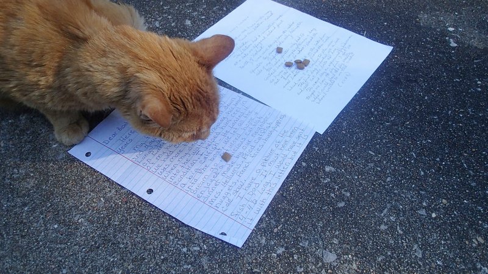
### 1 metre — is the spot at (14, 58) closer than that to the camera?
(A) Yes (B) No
A

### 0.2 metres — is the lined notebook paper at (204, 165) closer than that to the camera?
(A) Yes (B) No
B

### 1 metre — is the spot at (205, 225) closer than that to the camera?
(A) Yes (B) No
A

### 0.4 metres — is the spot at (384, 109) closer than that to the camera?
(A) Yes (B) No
B

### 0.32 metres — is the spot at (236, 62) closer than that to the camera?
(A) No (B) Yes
A

